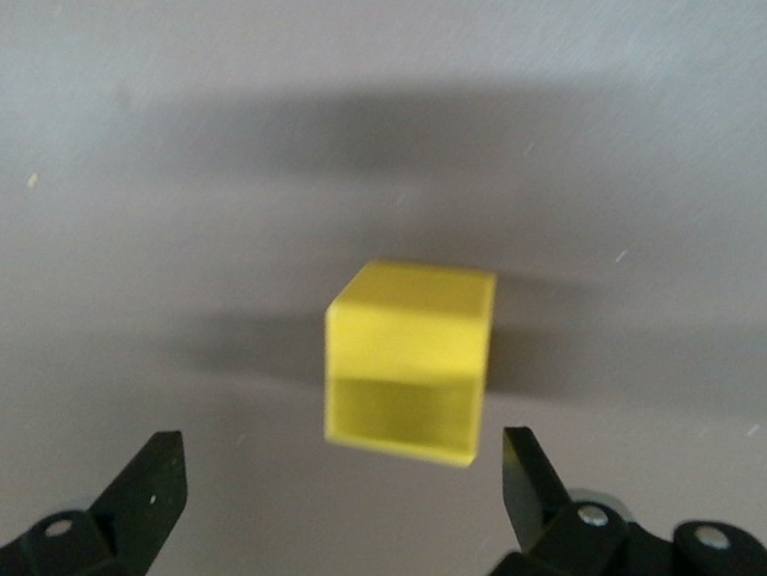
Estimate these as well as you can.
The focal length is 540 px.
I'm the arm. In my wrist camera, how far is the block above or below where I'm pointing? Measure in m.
0.019m up.
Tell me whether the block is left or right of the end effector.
The block? right.
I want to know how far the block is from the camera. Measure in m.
Roughly 0.173m.
